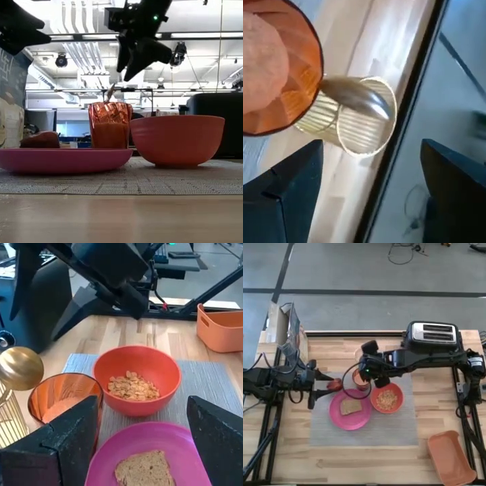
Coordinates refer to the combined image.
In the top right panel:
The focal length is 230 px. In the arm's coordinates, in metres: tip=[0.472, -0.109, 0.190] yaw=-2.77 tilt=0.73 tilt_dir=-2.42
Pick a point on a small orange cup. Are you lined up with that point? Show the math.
Small orange cup: pixel (246, 59)
Going straight down, the gripper lands at: (252, 113)
Gap right in the image ≈ -0.025 m
Gap up in the image ≈ 0.049 m
Image right, in the arm's axes = (cos(yaw), sin(yaw)) = (cos(-2.77), sin(-2.77)) = (-0.932, -0.363)
Image up, in the arm's axes = (-sin(yaw), cos(yaw)) = (0.363, -0.932)
Move = gap right * image right + gap up * image up = -0.025 * (-0.932, -0.363) + 0.049 * (0.363, -0.932) = (0.041, -0.037) m
Goal = tip + move = (0.472, -0.109) + (0.041, -0.037) = (0.513, -0.146) m
Distance to move = sqrt(0.041^2 + (-0.037)^2) = 0.055 m
Lined up (within 0.02 m)? 0.055 >= 0.02, so no
